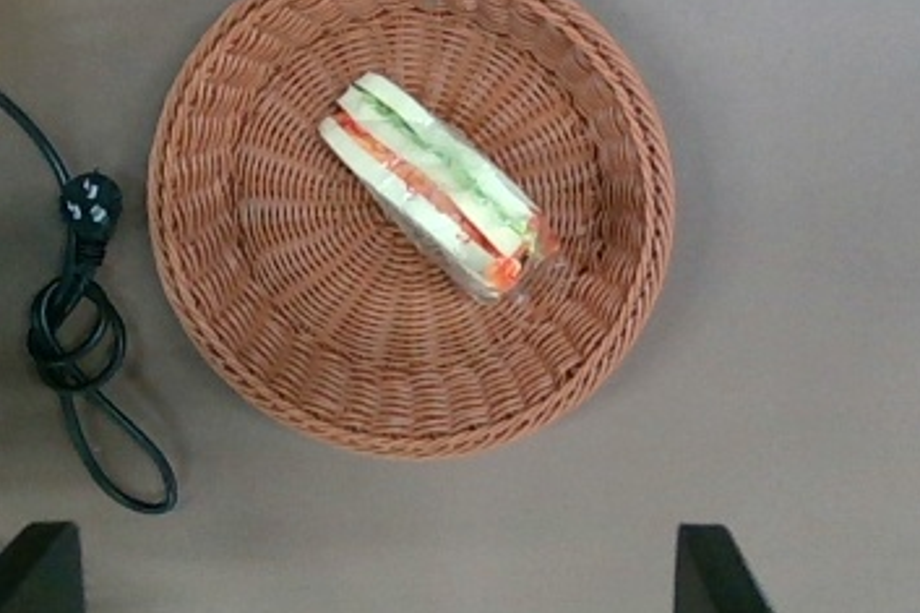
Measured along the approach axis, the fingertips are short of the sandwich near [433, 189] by 359 mm.
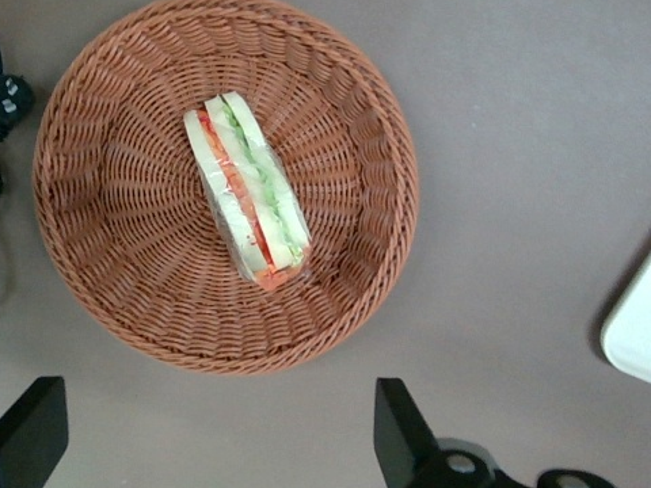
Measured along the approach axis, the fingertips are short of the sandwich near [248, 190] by 198 mm.
